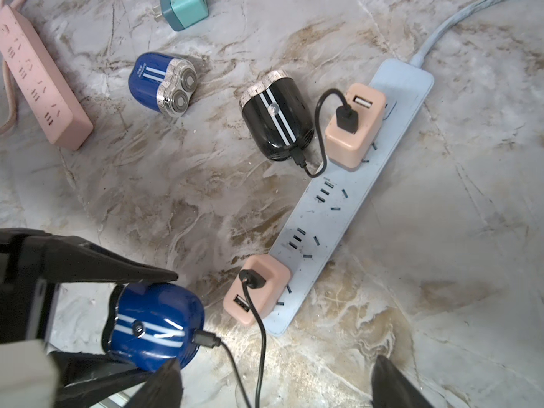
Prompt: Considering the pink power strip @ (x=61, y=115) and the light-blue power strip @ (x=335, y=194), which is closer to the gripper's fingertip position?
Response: light-blue power strip

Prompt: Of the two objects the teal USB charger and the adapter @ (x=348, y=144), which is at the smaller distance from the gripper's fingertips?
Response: adapter

